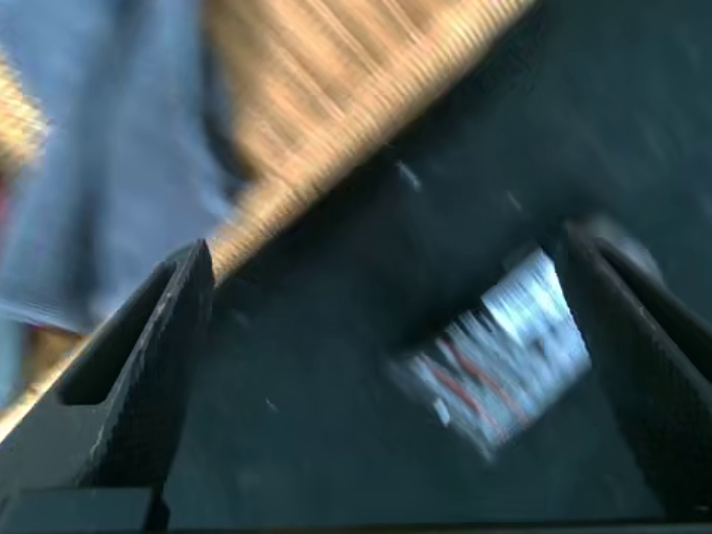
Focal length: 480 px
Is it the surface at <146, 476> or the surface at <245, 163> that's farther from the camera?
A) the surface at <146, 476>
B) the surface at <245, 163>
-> B) the surface at <245, 163>
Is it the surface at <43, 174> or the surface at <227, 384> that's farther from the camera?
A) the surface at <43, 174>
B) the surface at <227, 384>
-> B) the surface at <227, 384>
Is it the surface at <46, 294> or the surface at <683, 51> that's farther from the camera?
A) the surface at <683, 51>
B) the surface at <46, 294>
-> A) the surface at <683, 51>
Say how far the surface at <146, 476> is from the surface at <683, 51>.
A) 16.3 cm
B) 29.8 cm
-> B) 29.8 cm
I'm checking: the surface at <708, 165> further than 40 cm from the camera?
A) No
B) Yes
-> A) No
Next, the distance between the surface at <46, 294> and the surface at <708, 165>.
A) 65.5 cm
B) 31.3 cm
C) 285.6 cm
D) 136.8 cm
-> B) 31.3 cm
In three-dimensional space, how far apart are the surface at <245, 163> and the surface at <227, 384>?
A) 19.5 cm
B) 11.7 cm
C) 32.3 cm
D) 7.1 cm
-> B) 11.7 cm
